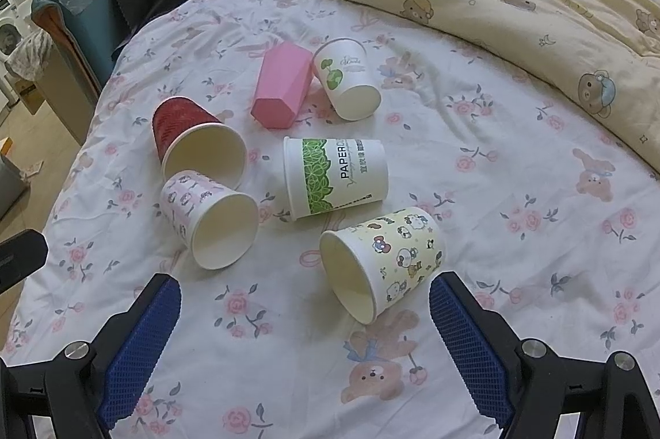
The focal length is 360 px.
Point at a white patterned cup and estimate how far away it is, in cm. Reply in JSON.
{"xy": [214, 218], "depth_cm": 27.1}
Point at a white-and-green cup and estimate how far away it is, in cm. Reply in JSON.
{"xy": [330, 174], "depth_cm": 27.8}
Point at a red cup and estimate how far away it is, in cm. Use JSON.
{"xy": [192, 140], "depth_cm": 30.3}
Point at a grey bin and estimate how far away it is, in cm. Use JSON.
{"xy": [3, 184], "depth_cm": 113.6}
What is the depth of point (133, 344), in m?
0.079
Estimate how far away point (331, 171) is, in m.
0.278
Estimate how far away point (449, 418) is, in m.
0.181
